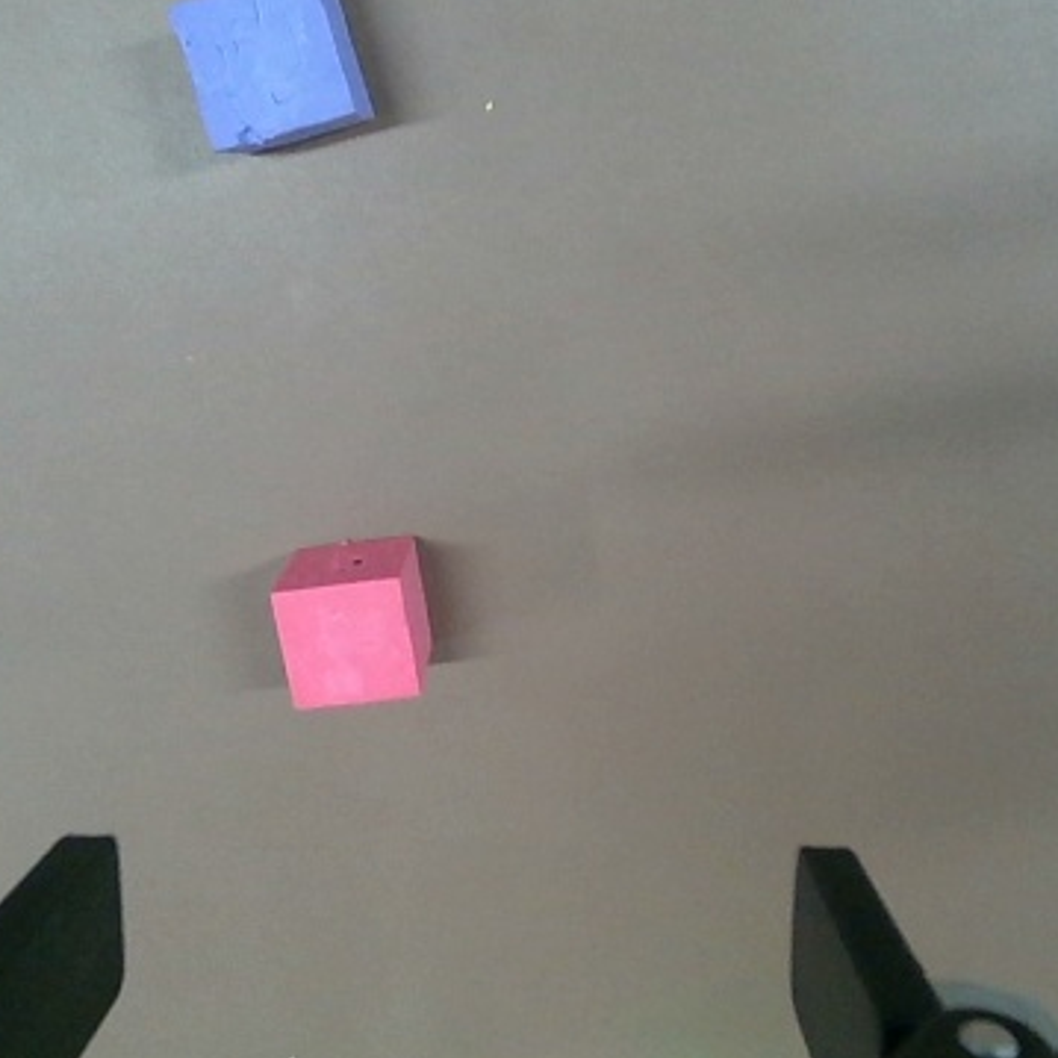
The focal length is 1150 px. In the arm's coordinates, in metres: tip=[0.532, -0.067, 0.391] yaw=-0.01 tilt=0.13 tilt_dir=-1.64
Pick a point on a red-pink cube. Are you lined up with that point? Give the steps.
Red-pink cube: at (349, 599)
Spot straight below the gripper: (515, 424)
Gap right in the image ≈ -0.075 m
Gap up in the image ≈ -0.069 m
Image right, in the arm's axes = (cos(yaw), sin(yaw)) = (cos(-0.01), sin(-0.01)) = (1.000, -0.010)
Image up, in the arm's axes = (-sin(yaw), cos(yaw)) = (0.010, 1.000)
Move = gap right * image right + gap up * image up = -0.075 * (1.000, -0.010) + (-0.069) * (0.010, 1.000) = (-0.076, -0.068) m
Goal = tip + move = (0.532, -0.067) + (-0.076, -0.068) = (0.456, -0.135) m
Length of the move = sqrt((-0.076)^2 + (-0.068)^2) = 0.102 m
Lined up (within 0.02 m)? 0.102 >= 0.02, so no
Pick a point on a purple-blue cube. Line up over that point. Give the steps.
Purple-blue cube: at (269, 51)
Spot straight below the gripper: (515, 424)
Gap right in the image ≈ -0.093 m
Gap up in the image ≈ 0.165 m
Image right, in the arm's axes = (cos(yaw), sin(yaw)) = (cos(-0.01), sin(-0.01)) = (1.000, -0.010)
Image up, in the arm's axes = (-sin(yaw), cos(yaw)) = (0.010, 1.000)
Move = gap right * image right + gap up * image up = -0.093 * (1.000, -0.010) + 0.165 * (0.010, 1.000) = (-0.091, 0.166) m
Goal = tip + move = (0.532, -0.067) + (-0.091, 0.166) = (0.441, 0.099) m
Length of the move = sqrt((-0.091)^2 + 0.166^2) = 0.189 m
Lined up already (within 0.02 m)? 0.189 >= 0.02, so no
